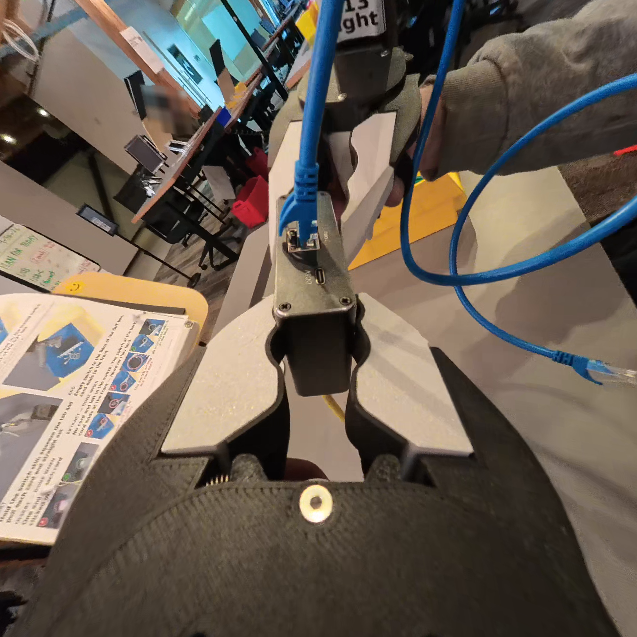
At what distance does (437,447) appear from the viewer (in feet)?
0.203

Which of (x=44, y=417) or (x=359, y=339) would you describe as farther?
(x=44, y=417)

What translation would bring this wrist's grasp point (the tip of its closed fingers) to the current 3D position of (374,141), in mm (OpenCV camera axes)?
(32, -93, 13)

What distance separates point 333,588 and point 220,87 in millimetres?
3928

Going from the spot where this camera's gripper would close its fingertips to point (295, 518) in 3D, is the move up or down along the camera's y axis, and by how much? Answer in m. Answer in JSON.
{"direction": "down", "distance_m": 0.046}

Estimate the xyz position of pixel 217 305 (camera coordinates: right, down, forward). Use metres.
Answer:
(-0.966, -0.128, 2.548)

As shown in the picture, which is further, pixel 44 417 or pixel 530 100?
pixel 44 417

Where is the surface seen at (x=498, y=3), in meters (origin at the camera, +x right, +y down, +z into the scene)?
(1.214, -2.121, 1.800)

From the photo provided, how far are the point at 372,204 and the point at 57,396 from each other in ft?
1.465

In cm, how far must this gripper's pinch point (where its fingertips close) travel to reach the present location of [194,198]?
324.8

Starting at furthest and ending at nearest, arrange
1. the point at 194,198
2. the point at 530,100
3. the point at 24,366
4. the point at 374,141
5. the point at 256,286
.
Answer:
the point at 194,198 > the point at 256,286 > the point at 24,366 > the point at 530,100 > the point at 374,141

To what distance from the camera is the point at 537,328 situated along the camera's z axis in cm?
28.0

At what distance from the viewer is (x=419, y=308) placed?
1.239ft

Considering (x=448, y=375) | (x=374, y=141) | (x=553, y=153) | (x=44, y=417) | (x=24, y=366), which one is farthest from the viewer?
(x=24, y=366)

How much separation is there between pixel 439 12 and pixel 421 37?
0.275 metres

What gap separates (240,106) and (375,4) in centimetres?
342.6

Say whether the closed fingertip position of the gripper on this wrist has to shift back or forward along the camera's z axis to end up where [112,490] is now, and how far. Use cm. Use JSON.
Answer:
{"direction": "back", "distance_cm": 8.8}

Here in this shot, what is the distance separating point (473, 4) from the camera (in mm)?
1900

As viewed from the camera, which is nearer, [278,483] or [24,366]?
[278,483]

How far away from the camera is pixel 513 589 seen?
40 millimetres

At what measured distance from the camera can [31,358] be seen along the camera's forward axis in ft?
1.186

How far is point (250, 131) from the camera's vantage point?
353.9cm

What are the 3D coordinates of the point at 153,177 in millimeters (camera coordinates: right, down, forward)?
(-1473, -1256, 2389)

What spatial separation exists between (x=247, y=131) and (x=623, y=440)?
14.202 ft

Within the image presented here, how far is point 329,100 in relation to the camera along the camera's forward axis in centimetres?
17.2

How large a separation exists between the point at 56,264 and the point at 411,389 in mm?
1648

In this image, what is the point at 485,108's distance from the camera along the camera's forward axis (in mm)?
225
